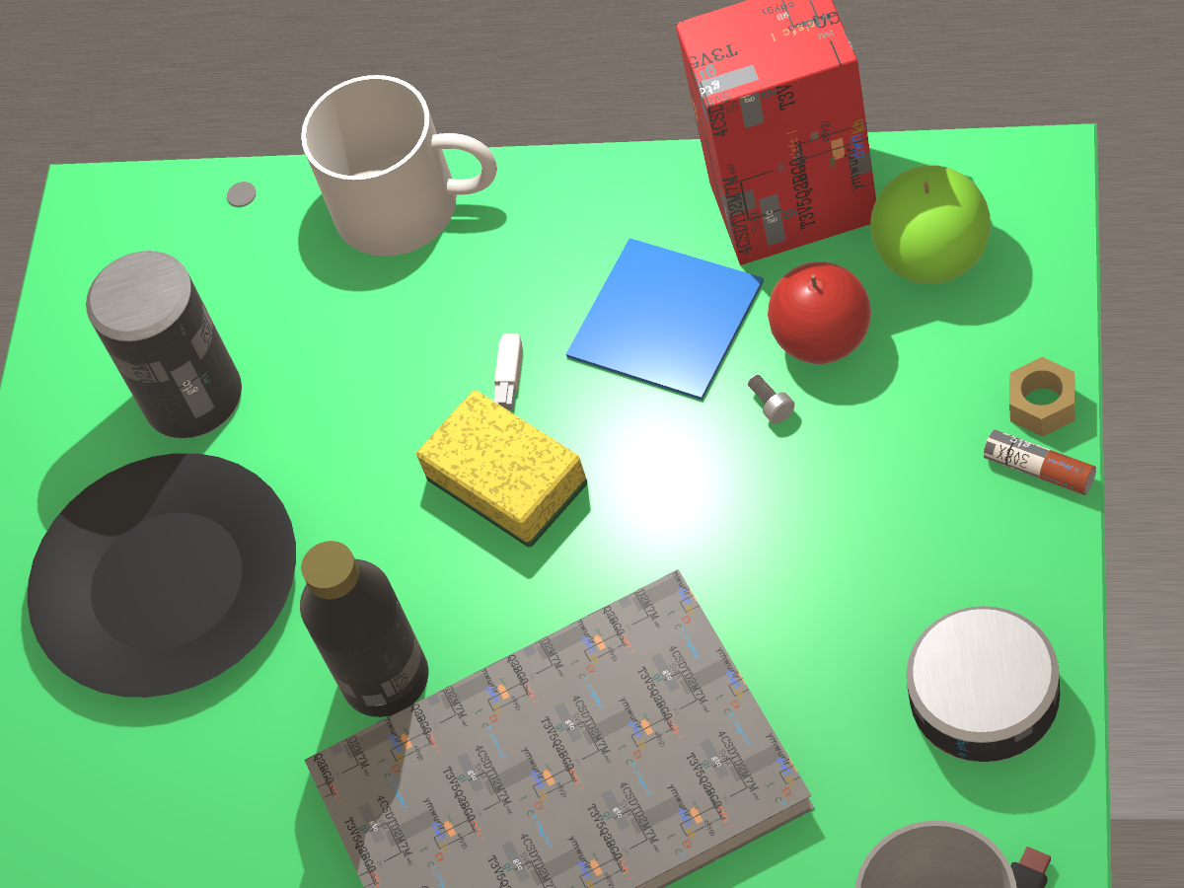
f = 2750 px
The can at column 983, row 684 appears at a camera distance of 154cm.
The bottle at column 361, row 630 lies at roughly 155cm from the camera.
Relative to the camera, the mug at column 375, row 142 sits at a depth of 183cm.
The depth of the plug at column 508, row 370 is 173cm.
